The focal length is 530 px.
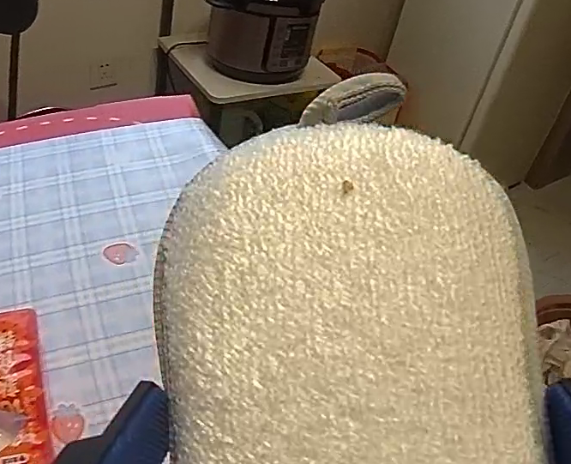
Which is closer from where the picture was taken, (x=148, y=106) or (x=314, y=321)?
(x=314, y=321)

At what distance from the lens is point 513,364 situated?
0.096 m

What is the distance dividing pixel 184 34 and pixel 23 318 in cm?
131.9

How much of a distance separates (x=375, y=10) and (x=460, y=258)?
6.175 feet

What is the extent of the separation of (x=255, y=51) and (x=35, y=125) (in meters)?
0.764

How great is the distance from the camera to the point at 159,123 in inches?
22.68

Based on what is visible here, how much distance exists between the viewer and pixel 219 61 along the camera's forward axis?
50.12 inches

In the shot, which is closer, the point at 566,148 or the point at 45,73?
the point at 45,73

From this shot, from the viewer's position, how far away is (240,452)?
3.52 inches

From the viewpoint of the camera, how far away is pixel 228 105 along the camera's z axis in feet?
4.726

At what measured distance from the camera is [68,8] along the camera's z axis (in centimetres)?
122.9

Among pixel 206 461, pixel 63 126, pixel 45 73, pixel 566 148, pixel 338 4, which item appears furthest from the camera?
pixel 566 148

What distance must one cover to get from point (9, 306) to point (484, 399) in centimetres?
38.4

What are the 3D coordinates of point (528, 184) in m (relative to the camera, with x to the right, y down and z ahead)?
(0.978, -0.199, 1.978)

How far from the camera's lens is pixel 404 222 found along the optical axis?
0.350 feet

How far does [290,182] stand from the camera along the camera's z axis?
0.368 feet

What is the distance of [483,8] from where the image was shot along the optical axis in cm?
137.6

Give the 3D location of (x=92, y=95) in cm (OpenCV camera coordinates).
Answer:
(-58.0, -40.1, 146.0)

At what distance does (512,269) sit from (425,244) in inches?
0.82

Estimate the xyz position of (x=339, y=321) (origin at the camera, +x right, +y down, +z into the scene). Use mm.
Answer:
(10, 17, 97)

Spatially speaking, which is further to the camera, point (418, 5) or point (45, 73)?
point (418, 5)

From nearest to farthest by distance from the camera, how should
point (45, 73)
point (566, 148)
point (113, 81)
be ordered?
point (45, 73) < point (113, 81) < point (566, 148)

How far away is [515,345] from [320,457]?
0.149ft
